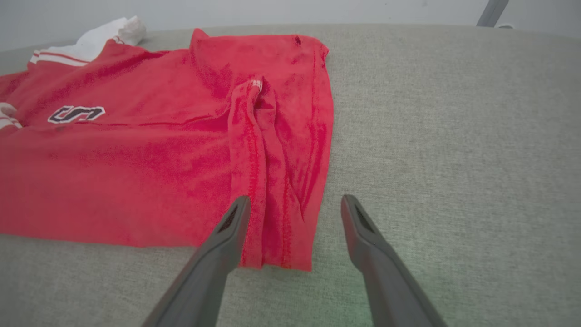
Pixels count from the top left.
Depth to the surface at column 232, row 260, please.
80 millimetres
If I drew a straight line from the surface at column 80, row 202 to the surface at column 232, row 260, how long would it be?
149 millimetres
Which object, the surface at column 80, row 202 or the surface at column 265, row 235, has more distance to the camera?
the surface at column 80, row 202
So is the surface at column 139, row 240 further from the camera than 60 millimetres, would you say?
yes
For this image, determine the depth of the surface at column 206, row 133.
167 millimetres
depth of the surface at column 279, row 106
175 millimetres
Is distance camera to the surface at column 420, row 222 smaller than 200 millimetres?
yes
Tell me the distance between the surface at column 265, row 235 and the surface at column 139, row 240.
85 millimetres
